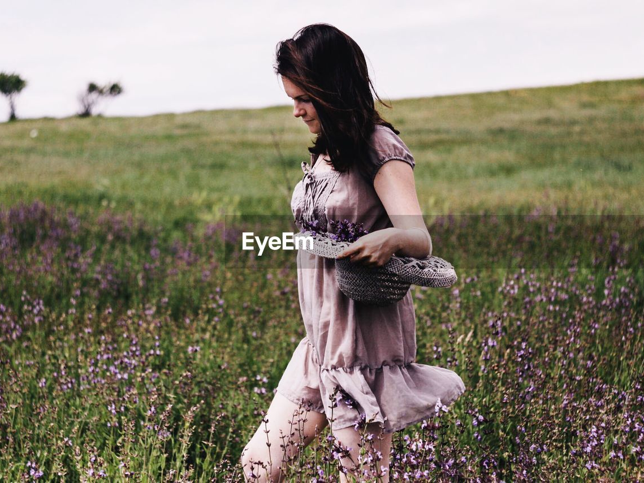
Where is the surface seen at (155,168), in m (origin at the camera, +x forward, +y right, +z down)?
(14.53, -3.60, -1.57)

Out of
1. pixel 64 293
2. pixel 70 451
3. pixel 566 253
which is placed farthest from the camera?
pixel 566 253

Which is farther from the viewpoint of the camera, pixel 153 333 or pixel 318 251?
pixel 153 333

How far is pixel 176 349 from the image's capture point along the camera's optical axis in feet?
13.1

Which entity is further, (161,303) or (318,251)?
(161,303)

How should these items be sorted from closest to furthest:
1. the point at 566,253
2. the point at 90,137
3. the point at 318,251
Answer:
the point at 318,251
the point at 566,253
the point at 90,137

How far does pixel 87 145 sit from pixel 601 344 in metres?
19.5

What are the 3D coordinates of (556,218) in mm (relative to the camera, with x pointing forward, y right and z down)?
(7323, 2590, -259)

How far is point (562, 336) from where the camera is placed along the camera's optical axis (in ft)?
12.2

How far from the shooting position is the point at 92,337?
3.83m

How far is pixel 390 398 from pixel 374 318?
0.26 metres

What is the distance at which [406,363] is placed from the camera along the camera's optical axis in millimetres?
2195

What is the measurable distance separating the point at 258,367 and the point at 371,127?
6.62 ft

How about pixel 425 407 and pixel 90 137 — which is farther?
pixel 90 137

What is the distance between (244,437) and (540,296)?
6.70 ft

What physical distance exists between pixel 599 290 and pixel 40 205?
572cm

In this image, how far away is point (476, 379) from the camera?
3412 mm

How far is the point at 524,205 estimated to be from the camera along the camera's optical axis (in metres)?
8.59

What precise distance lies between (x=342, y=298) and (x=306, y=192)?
41 cm

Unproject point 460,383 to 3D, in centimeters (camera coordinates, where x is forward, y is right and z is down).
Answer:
(223, 47, 48)

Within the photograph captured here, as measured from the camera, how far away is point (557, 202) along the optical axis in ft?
27.6

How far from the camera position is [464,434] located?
9.56 ft

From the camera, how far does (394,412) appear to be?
82.1 inches
